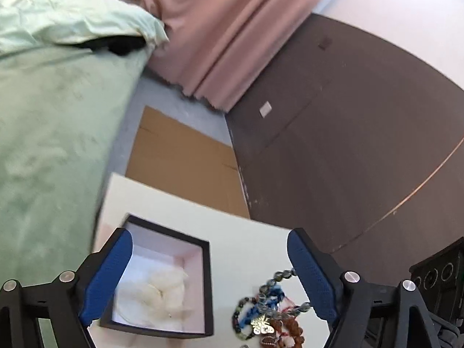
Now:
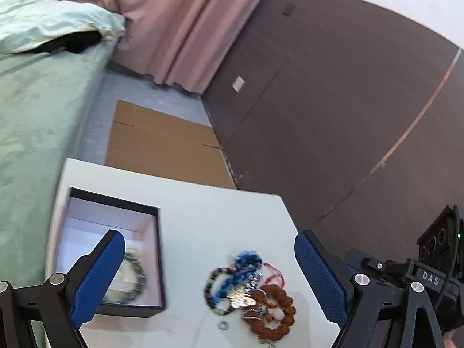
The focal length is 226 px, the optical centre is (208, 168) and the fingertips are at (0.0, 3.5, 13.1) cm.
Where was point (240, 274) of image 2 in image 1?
[264, 304]
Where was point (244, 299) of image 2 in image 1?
[265, 326]
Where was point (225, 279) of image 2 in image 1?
[251, 308]
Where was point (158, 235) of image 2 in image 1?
[206, 269]
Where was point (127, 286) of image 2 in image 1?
[171, 312]
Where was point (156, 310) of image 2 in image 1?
[198, 336]
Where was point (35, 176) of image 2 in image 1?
[78, 188]
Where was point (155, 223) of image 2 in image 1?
[204, 256]
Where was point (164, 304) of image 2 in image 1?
[210, 332]
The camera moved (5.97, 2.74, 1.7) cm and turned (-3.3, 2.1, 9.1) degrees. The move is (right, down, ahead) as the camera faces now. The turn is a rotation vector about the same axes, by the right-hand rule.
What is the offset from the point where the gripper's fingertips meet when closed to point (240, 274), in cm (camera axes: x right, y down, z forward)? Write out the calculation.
Same point in image 1: (264, 304)
Lens distortion: too large to triangulate
Depth by eye ≈ 28.1 cm
Right of the camera ≈ 4.4 cm
Down from the camera ≈ 14.3 cm
Offset = (right, down, depth) - fingertips = (4.4, 14.3, 28.1) - (0.0, 3.5, 13.1) = (4.4, 10.8, 15.0) cm
Between the fingers? no
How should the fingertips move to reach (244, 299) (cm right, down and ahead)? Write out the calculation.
Same point in image 1: (265, 326)
Lens distortion: too large to triangulate
Depth by eye ≈ 26.5 cm
Right of the camera ≈ 4.9 cm
Down from the camera ≈ 17.6 cm
Offset = (right, down, depth) - fingertips = (4.9, 17.6, 26.5) - (0.0, 3.5, 13.1) = (4.9, 14.1, 13.4) cm
Between the fingers? no
